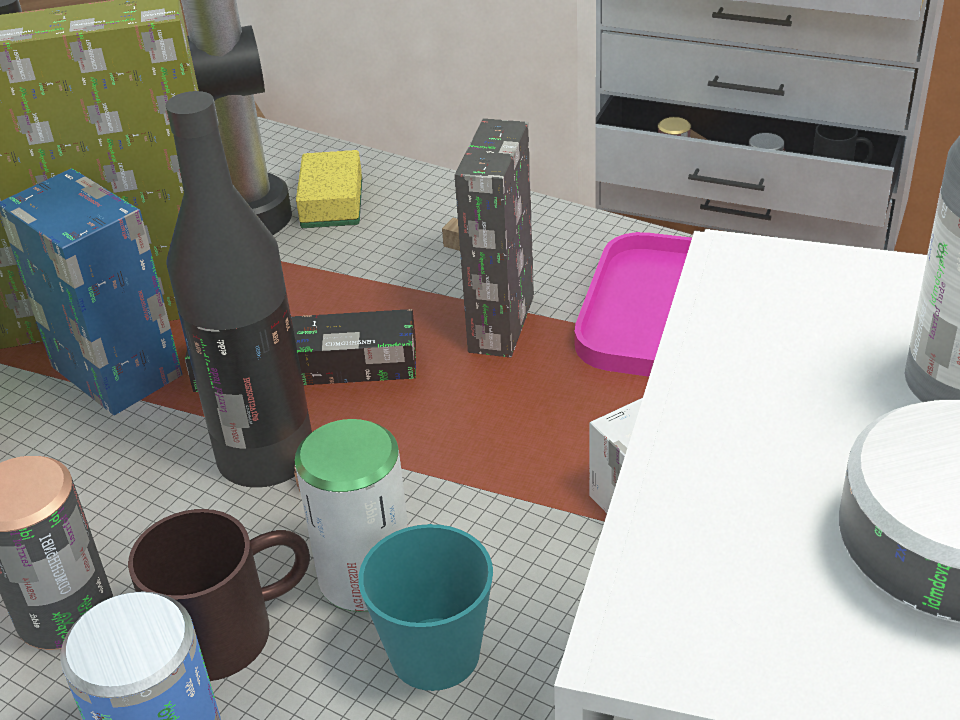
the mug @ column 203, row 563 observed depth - 873 millimetres
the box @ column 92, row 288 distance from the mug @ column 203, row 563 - 241 millimetres
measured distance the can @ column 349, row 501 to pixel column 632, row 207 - 2165 millimetres
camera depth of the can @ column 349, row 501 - 804 millimetres
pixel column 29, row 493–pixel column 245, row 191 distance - 477 millimetres
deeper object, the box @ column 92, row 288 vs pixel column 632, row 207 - Pixel column 632, row 207
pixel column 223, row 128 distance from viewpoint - 1171 millimetres
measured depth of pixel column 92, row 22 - 981 millimetres
